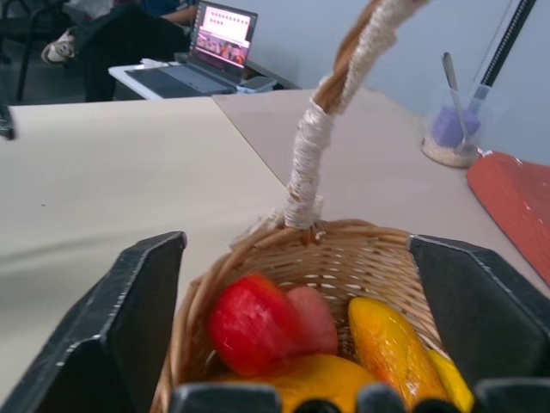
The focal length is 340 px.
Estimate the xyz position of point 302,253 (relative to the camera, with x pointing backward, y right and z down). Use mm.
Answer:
(-221, 20, 30)

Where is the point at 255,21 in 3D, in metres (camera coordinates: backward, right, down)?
(-1.019, -0.049, -0.560)

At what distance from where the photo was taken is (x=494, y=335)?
0.220ft

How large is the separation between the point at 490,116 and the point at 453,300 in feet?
1.809

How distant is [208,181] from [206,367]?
0.277 m

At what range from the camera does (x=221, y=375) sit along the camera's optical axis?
0.182 m

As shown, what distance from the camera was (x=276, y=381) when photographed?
174mm

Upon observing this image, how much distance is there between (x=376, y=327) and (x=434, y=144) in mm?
435

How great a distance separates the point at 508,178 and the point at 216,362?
17.32 inches

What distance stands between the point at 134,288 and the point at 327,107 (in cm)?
12.3

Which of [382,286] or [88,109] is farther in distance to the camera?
[88,109]

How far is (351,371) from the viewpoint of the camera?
18.8cm

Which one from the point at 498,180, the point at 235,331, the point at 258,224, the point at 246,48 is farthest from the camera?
the point at 246,48

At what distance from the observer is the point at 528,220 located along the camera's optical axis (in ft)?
1.268

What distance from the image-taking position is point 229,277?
0.607 feet

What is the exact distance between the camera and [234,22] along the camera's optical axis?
1061 millimetres

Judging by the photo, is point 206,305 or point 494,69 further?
point 494,69

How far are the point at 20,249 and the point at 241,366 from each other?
254 mm

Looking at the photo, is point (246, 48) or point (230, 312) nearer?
point (230, 312)

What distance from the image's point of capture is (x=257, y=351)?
0.527 feet

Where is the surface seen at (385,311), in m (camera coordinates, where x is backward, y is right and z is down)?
(-0.233, 0.078, 0.072)

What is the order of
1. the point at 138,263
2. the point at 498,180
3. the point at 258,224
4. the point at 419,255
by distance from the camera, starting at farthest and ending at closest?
the point at 498,180
the point at 258,224
the point at 419,255
the point at 138,263

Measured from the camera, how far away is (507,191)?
42.6 cm
